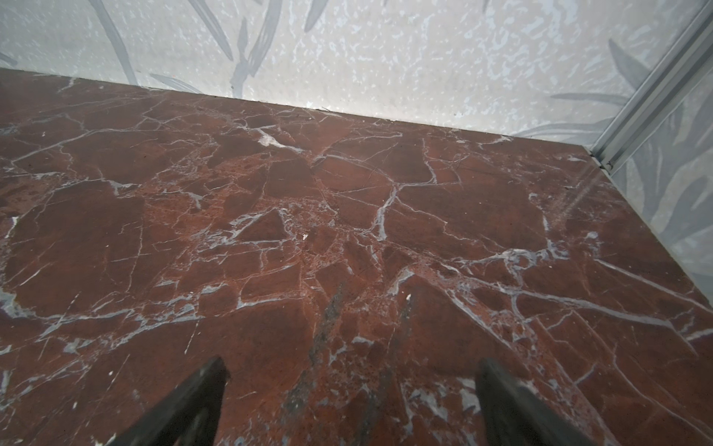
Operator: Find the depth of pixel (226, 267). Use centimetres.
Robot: 20.6 centimetres
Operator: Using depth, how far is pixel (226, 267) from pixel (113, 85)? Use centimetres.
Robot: 44.3 centimetres
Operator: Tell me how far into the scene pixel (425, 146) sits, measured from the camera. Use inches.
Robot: 13.4 inches
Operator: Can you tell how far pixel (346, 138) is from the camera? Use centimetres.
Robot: 34.4 centimetres
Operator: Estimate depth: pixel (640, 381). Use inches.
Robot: 6.6 inches
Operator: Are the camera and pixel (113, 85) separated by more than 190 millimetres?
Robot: yes
